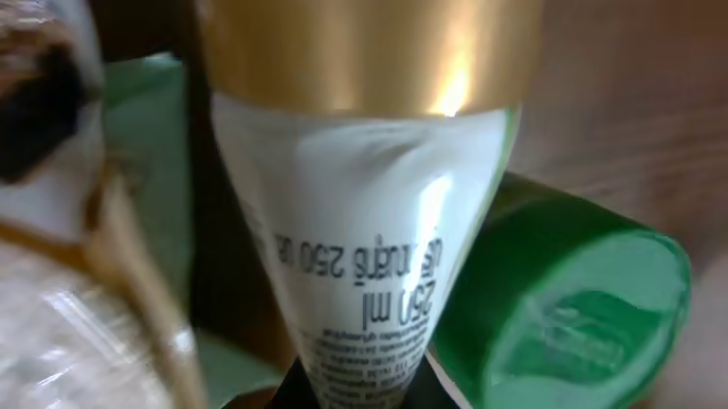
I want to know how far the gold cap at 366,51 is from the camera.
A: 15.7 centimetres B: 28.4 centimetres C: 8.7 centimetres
C
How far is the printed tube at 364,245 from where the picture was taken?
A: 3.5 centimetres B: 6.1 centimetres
B
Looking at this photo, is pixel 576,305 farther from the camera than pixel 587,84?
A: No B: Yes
A
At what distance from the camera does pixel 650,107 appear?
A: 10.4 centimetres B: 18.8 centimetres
B
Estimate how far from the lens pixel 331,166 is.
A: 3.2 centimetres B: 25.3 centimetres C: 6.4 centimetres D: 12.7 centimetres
C
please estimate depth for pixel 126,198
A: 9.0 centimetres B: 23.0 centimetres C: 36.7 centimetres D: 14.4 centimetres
A
